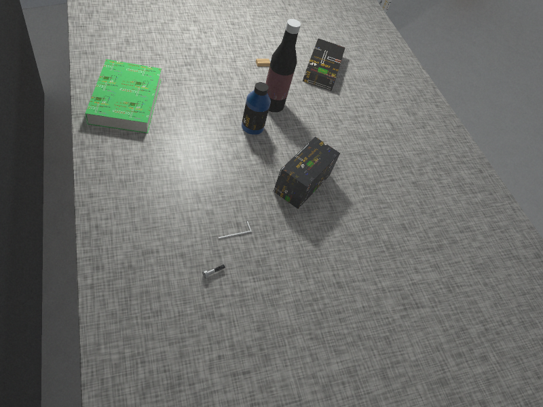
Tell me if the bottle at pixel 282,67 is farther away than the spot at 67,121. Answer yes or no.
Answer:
no
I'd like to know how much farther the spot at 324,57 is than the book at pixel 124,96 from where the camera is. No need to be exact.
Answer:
244 millimetres
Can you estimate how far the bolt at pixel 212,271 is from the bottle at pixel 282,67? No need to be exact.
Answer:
498 millimetres
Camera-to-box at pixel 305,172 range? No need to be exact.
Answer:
914 millimetres
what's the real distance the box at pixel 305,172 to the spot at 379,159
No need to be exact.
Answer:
271 millimetres
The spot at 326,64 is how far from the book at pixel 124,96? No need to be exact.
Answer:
552 millimetres
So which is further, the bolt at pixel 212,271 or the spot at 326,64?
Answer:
the spot at 326,64
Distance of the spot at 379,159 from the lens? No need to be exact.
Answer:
1094 millimetres
